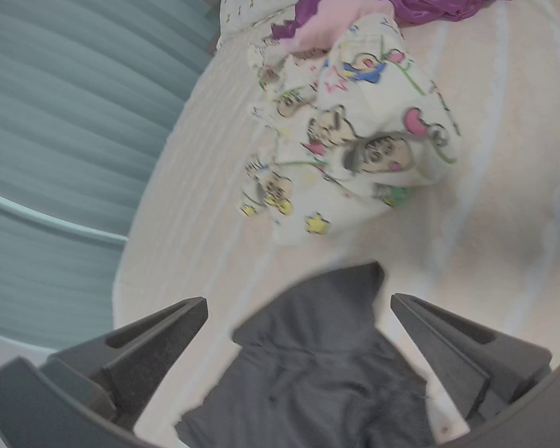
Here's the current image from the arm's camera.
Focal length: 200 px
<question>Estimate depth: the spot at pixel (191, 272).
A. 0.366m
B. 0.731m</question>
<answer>A</answer>
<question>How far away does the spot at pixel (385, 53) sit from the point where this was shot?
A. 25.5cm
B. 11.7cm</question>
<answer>B</answer>
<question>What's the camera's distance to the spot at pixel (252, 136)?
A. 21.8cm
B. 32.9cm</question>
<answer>B</answer>
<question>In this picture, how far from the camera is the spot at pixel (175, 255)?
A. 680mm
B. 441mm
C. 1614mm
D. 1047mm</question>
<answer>B</answer>
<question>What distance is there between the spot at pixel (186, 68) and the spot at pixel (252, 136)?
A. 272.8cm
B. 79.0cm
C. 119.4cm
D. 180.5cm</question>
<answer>C</answer>
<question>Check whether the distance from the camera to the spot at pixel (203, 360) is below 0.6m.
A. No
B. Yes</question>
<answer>B</answer>
